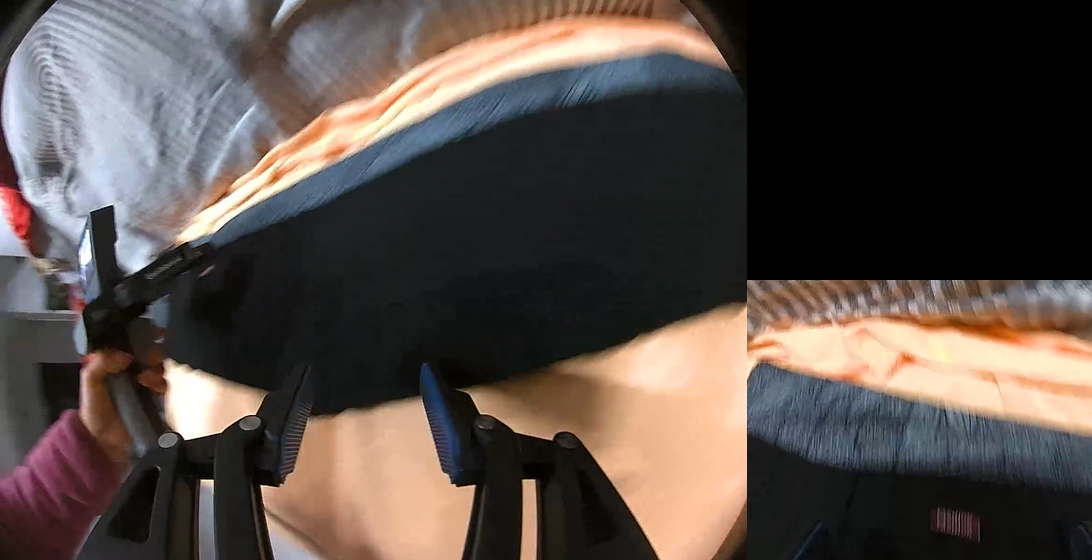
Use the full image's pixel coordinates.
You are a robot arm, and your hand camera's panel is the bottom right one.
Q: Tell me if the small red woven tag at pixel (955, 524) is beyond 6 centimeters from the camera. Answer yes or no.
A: Yes.
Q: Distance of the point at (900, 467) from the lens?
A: 13.9 centimeters.
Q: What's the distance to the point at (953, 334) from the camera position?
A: 15.2 centimeters.
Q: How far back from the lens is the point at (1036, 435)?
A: 13.6 centimeters.
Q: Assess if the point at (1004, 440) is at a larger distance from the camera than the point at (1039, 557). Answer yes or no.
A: Yes.
